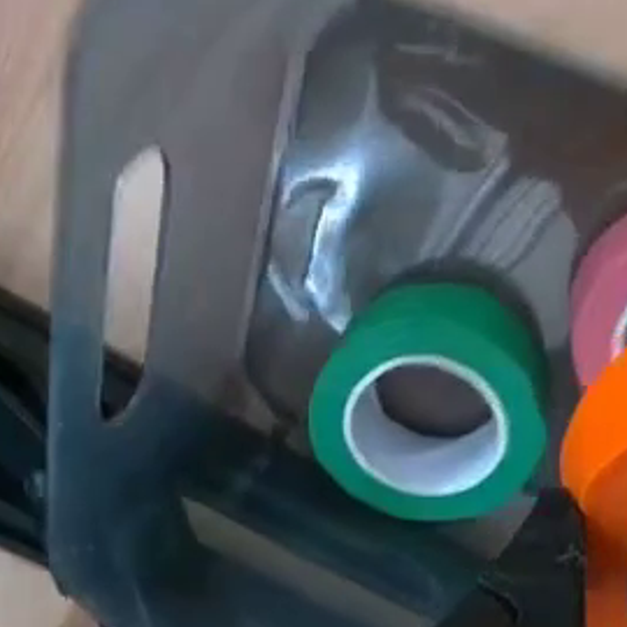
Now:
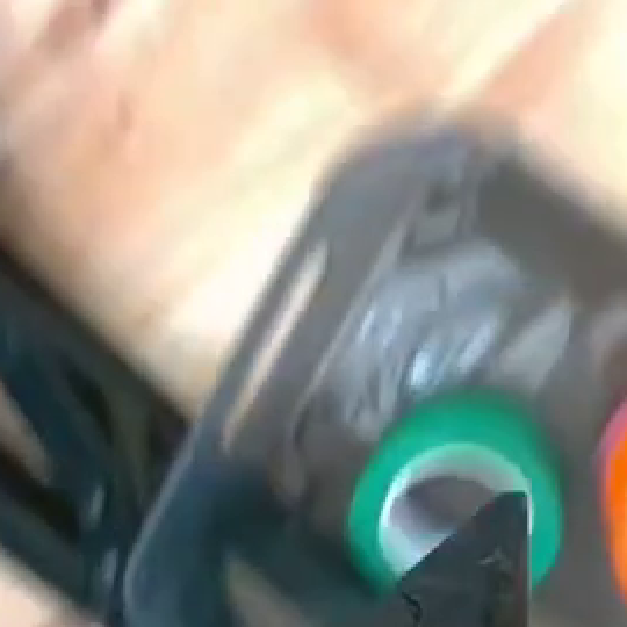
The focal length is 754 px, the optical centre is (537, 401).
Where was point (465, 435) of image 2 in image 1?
[411, 326]
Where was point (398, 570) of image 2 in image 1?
[382, 485]
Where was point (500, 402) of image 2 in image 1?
[459, 283]
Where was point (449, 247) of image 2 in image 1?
[345, 112]
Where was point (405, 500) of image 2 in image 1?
[370, 410]
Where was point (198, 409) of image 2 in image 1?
[144, 359]
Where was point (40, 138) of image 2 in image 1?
out of view
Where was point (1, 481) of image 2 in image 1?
out of view
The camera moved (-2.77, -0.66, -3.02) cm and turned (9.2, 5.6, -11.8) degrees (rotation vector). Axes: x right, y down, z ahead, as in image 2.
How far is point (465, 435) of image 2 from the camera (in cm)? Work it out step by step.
Same point in image 1: (411, 326)
Lens distortion: small
Without the rotation = (411, 326) rotated by (-9.2, -5.6, 11.8) degrees = (341, 414)
Disparity in x = 341 - 465 = -124 px
Pixels from centre = 341 - 537 = -196 px
Depth = (focal length * move right - pixels from centre * move ahead) / disparity = (754 * (-2.77) - (-196) * (-3.02)) / (-124) = (-2088.58 - 591.92) / (-124) = -2680.5 / (-124) = 21.6 cm
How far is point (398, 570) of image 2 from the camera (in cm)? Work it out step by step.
Same point in image 1: (382, 485)
Lens distortion: small
Without the rotation = (382, 485) rotated by (-9.2, -5.6, 11.8) degrees = (270, 570)
Disparity in x = 270 - 398 = -128 px
Pixels from centre = 270 - 537 = -267 px
Depth = (focal length * move right - pixels from centre * move ahead) / disparity = (754 * (-2.77) - (-267) * (-3.02)) / (-128) = (-2088.58 - 806.34) / (-128) = -2894.92 / (-128) = 22.6 cm
